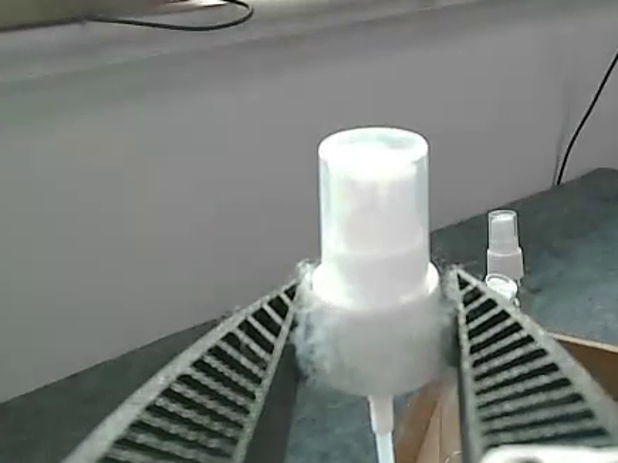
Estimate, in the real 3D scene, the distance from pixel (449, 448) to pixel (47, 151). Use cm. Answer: Somewhere around 36.4 centimeters.
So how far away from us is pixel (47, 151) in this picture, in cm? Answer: Approximately 49.5 centimeters.
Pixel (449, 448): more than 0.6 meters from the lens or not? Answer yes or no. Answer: No
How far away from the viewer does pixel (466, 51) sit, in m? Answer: 0.652 meters, roughly.
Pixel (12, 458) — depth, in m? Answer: Estimated at 0.497 meters.
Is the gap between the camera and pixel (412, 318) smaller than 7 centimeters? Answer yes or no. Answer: No
